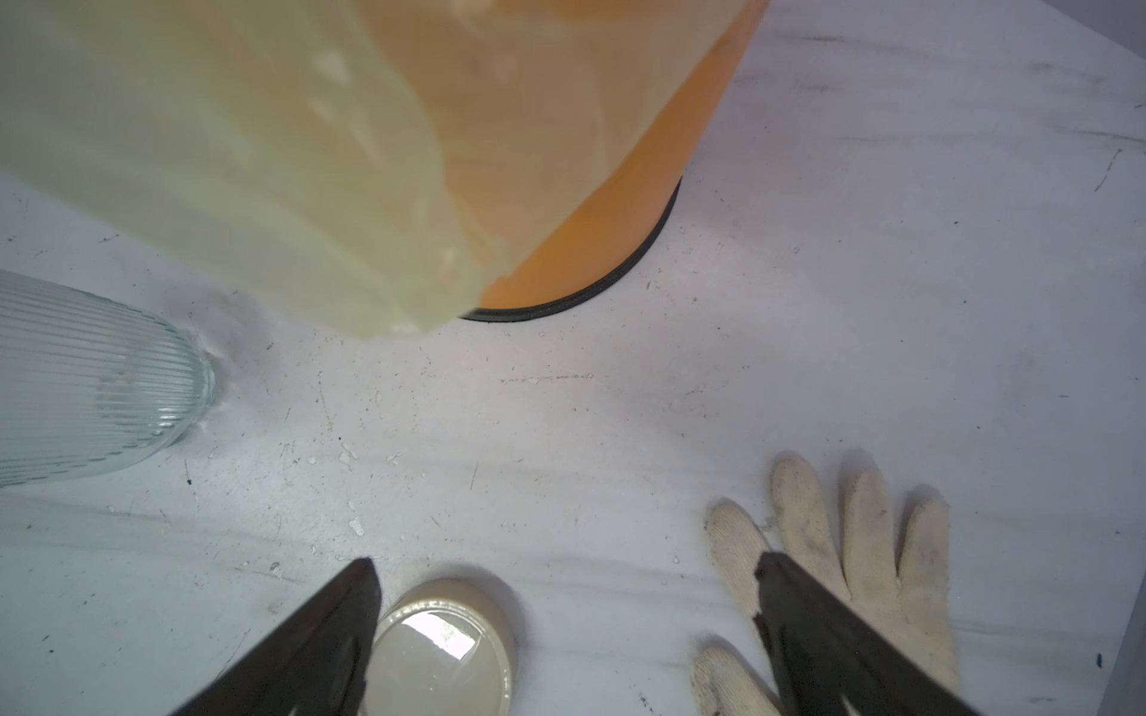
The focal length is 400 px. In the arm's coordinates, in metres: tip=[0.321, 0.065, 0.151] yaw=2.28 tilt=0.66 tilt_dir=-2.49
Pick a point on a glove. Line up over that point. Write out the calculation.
Glove: at (868, 545)
Going straight down, the gripper lands at: (557, 494)
Error right in the picture ≈ 0.172 m
Error up in the picture ≈ -0.024 m
Picture right, in the arm's axes = (cos(yaw), sin(yaw)) = (cos(2.28), sin(2.28)) = (-0.651, 0.759)
Picture up, in the arm's axes = (-sin(yaw), cos(yaw)) = (-0.759, -0.651)
Move = error right × picture right + error up × picture up = 0.172 × (-0.651, 0.759) + (-0.024) × (-0.759, -0.651) = (-0.094, 0.146) m
New position = tip + move = (0.321, 0.065) + (-0.094, 0.146) = (0.227, 0.211) m
Distance to move = √((-0.094)² + 0.146²) = 0.174 m
Lined up already (within 0.02 m)? 0.174 ≥ 0.02, so no
